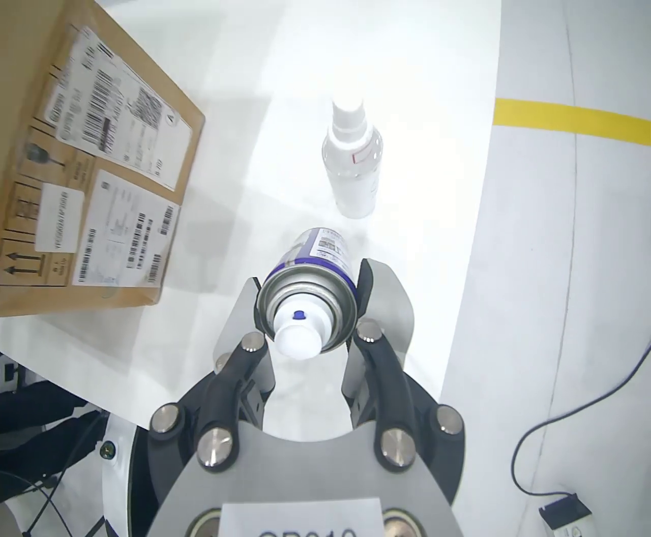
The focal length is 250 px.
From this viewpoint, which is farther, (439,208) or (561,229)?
(561,229)

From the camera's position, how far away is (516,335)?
768mm

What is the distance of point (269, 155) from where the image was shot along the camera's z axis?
0.273m

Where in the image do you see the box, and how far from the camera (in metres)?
(98, 151), 0.188 metres

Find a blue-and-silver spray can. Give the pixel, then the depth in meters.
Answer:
(310, 277), 0.096 meters

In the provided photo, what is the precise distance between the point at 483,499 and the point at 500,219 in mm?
914

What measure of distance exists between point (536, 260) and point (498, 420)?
0.536 m

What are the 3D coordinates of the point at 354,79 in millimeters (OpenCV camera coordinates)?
(46, -208, 253)

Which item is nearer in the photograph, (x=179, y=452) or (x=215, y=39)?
(x=179, y=452)

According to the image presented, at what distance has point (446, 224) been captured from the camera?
232 millimetres

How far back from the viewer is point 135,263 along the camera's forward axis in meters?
0.258

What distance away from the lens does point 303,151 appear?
264mm

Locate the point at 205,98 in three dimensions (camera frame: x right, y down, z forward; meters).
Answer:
(-0.129, -0.213, 0.292)

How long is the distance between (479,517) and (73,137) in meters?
1.295

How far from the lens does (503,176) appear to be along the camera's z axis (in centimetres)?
79.3

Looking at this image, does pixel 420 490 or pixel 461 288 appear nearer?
pixel 420 490

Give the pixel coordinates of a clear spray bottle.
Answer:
[353,154]

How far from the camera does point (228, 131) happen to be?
285 mm

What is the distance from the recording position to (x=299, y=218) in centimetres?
26.5

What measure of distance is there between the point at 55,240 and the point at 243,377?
20.7 centimetres
